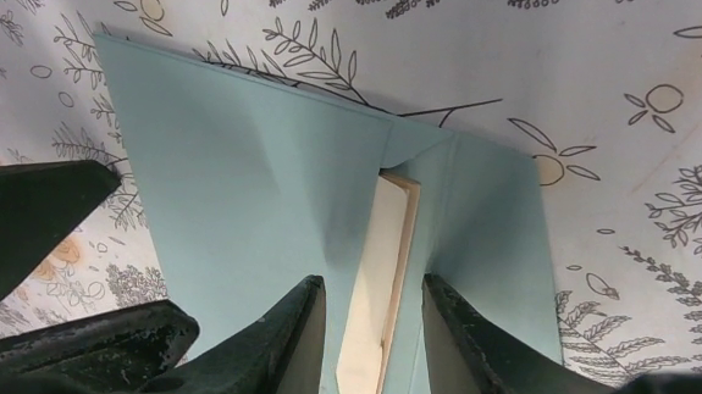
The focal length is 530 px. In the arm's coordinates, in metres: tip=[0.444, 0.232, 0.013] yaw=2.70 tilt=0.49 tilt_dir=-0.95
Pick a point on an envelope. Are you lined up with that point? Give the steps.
Envelope: pixel (261, 155)
Spot straight below the gripper: (385, 269)
Offset right in the image ≈ -0.039 m
Offset up in the image ≈ 0.030 m
Image right, in the arm's axes = (cos(yaw), sin(yaw)) = (cos(2.70), sin(2.70)) = (-0.904, 0.427)
Image up, in the arm's axes = (-sin(yaw), cos(yaw)) = (-0.427, -0.904)
Move = offset right · image right + offset up · image up = -0.039 · (-0.904, 0.427) + 0.030 · (-0.427, -0.904) = (0.022, -0.044) m
Target = tip + move = (0.444, 0.232) + (0.022, -0.044) = (0.466, 0.188) m
Length of the move = √(0.022² + (-0.044)²) = 0.049 m
Lined up (within 0.02 m)? 0.049 ≥ 0.02, so no
